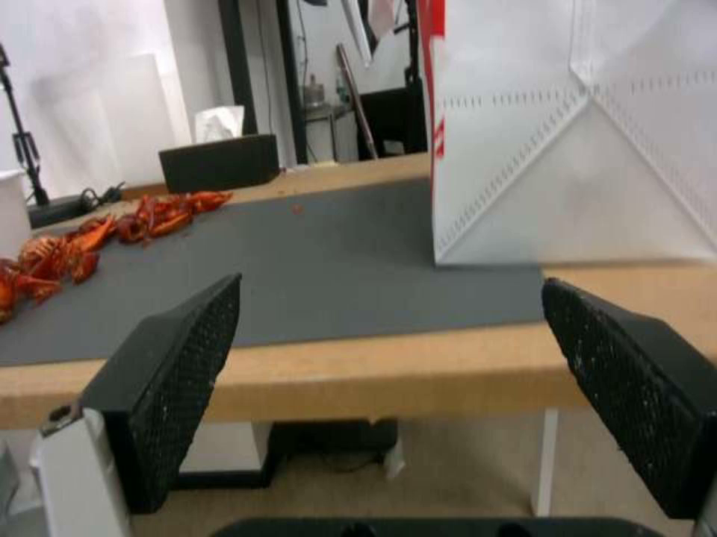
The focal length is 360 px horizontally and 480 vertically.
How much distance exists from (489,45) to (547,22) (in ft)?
0.114

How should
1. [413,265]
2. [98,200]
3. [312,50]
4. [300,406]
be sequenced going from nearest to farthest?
[300,406] → [413,265] → [98,200] → [312,50]

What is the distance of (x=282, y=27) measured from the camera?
129.7 cm

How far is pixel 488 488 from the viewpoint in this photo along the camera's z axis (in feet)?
3.544

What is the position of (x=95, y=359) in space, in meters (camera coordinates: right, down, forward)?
(-0.193, 0.048, 0.258)

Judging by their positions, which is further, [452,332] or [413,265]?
[413,265]

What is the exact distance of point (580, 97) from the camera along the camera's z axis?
0.231 meters

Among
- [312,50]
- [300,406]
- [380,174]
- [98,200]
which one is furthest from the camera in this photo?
[312,50]

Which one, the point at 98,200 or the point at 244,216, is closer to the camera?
the point at 244,216

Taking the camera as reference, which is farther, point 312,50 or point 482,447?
point 312,50

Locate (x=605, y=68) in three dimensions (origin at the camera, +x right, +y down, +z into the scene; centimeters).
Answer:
(15.1, -9.5, 22.3)

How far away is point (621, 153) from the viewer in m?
0.235

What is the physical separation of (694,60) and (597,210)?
7.9cm

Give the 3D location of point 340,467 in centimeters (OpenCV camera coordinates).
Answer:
(-7.2, 48.8, 119.8)

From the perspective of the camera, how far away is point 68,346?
0.910 feet

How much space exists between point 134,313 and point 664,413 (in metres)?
0.352

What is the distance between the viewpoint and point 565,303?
4.25 inches

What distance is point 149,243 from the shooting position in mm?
494

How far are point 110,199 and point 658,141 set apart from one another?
988 mm

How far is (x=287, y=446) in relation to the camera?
4.047 ft

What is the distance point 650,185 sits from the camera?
9.35 inches

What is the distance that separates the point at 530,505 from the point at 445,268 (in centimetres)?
97.4

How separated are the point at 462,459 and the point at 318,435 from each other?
0.480m
